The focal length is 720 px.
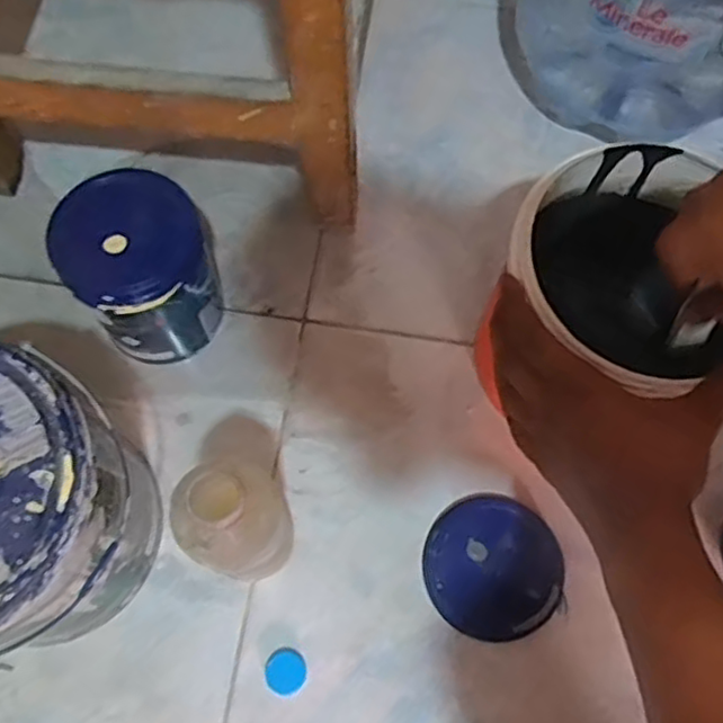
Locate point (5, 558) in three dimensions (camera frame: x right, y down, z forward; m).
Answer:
(-0.191, 0.105, 0.385)

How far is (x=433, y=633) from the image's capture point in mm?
562

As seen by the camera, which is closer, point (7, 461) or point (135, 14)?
point (7, 461)

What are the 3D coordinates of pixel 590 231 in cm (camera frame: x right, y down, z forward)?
(20.7, -11.7, 64.8)

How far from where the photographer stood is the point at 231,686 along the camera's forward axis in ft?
1.798

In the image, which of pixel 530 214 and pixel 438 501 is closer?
pixel 530 214

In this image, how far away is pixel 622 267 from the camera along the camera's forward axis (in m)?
0.645

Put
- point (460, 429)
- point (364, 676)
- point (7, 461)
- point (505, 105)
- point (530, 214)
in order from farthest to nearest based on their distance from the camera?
point (505, 105)
point (460, 429)
point (364, 676)
point (530, 214)
point (7, 461)

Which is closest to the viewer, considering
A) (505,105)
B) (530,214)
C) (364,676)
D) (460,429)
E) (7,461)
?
(7,461)

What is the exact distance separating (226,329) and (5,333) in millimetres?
199

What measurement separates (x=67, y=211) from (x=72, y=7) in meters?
0.374

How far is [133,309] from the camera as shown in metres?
0.524

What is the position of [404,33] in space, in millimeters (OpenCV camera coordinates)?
(47, -354, 775)

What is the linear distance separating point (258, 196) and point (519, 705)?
500 millimetres

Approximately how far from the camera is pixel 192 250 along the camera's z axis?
1.784 ft

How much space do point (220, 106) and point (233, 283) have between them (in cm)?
17.6

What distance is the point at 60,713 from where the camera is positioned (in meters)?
0.529

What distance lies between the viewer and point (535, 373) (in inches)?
17.41

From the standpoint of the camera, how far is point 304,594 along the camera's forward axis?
1.862ft

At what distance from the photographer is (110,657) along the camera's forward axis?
0.547 meters

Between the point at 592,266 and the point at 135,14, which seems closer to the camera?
the point at 592,266

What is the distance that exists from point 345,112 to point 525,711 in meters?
0.472
